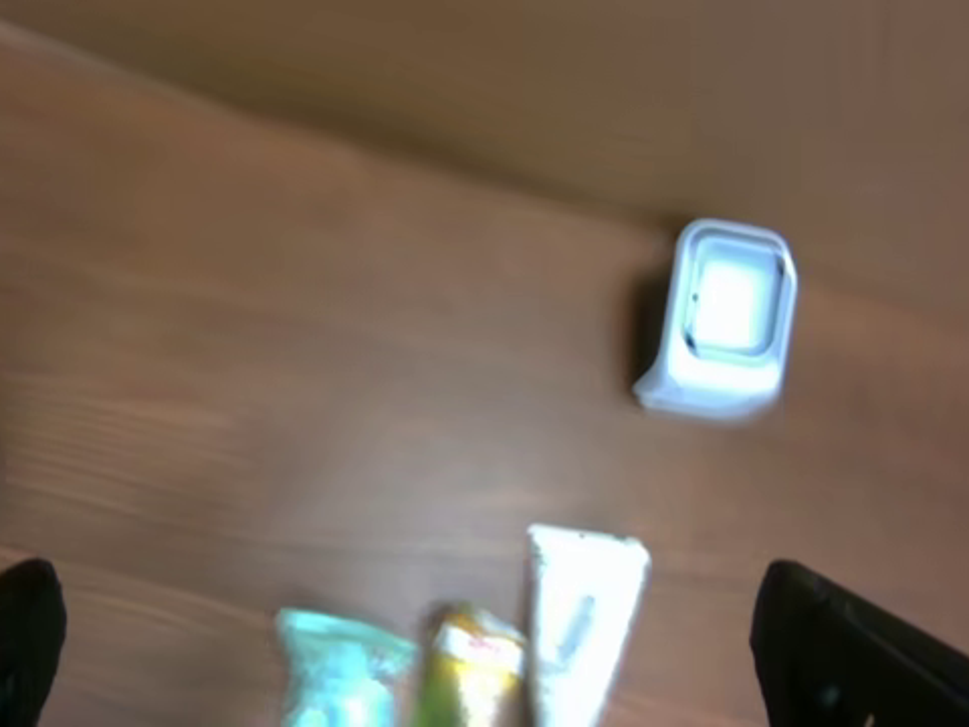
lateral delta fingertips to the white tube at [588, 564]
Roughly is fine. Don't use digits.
right by thirteen centimetres
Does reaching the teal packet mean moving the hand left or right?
left
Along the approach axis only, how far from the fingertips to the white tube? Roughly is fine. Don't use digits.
twenty-seven centimetres
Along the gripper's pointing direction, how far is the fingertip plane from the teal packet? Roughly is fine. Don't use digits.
twenty-two centimetres
